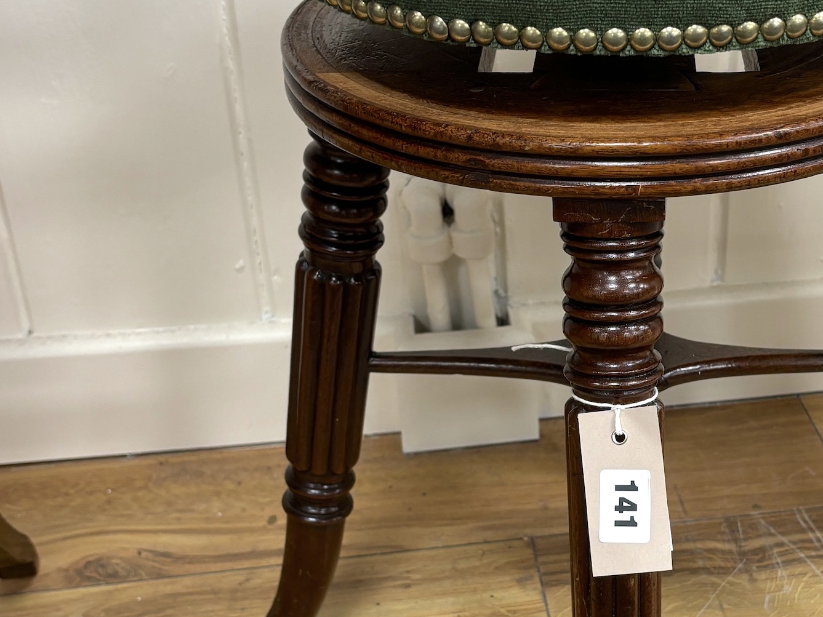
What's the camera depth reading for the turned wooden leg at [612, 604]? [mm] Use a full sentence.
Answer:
The distance between the lens and the turned wooden leg at [612, 604] is 1002 mm.
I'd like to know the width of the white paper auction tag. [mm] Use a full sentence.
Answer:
The physical width of the white paper auction tag comes out to 37 mm.
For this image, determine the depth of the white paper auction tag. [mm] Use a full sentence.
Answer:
The z-distance from the camera to the white paper auction tag is 972 mm.
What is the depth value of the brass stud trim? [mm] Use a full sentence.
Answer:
The camera's distance to the brass stud trim comes out to 891 mm.
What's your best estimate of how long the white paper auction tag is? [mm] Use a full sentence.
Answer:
The actual length of the white paper auction tag is close to 79 mm.
